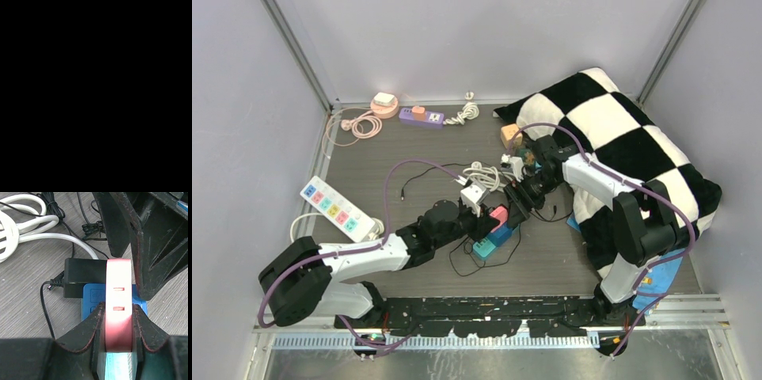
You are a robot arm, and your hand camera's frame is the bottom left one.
Where along the depth axis is the pink socket block at column 118, row 284, counting from the camera? Give it in millimetres. Use a full sentence.
In camera coordinates, the pink socket block at column 118, row 284 has a depth of 124 mm.

Using depth, how far is the pink socket block at column 118, row 284 from the point at column 52, row 248? Give it in millimetres. Use a full sentence.
The distance of the pink socket block at column 118, row 284 from the point at column 52, row 248 is about 191 mm.

Is the point at column 73, row 254 less than 700 mm away from where the picture was taken? Answer yes or no.
yes

From this vantage point, how far off is the point at column 52, row 248? Give it in millimetres. Use a full sentence.
The point at column 52, row 248 sits 292 mm from the camera.

Tell me the distance from the viewpoint to the point at column 97, row 300. Give it in millimetres. Use a full sentence.
The distance from the camera to the point at column 97, row 300 is 179 mm.

Would you say the point at column 61, row 328 is behind the point at column 114, row 210, depth-wise, from the camera's view? Answer yes or no.
yes

